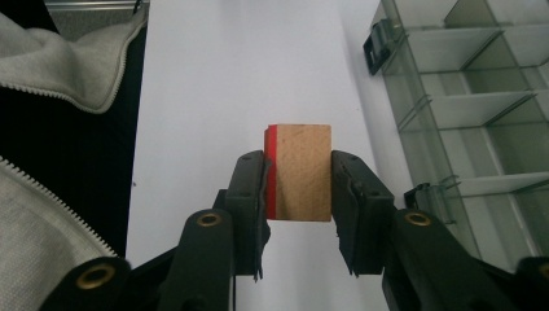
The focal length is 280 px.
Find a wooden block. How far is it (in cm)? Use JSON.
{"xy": [298, 144], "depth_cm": 8.7}
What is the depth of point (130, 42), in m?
0.320
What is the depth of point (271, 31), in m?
0.228
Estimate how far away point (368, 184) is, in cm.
7.4
